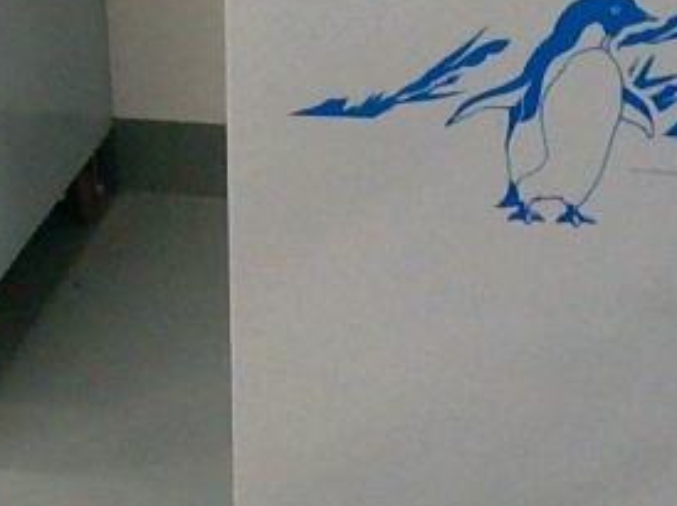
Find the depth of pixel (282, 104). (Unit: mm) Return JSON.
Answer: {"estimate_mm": 524}
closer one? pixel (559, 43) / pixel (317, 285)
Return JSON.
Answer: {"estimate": "pixel (559, 43)"}
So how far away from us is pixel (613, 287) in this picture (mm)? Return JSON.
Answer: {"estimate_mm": 552}
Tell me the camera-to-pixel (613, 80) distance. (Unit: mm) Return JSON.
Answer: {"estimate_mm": 497}
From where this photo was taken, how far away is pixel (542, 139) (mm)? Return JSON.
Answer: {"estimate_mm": 516}
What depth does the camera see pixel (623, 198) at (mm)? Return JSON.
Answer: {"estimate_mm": 526}
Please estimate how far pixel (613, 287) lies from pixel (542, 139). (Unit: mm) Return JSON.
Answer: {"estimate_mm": 98}
